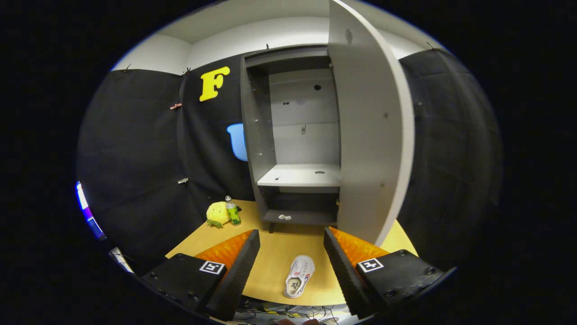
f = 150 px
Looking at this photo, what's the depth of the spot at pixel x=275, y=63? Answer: 48.1 cm.
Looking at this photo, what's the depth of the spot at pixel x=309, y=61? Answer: 48.0 cm.
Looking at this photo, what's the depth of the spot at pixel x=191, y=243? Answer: 57.1 cm.
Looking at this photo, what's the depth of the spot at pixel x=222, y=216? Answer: 74.7 cm.
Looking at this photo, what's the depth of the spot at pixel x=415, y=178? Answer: 82.4 cm.
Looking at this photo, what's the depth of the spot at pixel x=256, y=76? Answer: 53.6 cm.
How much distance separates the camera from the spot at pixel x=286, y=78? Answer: 67.2 cm.
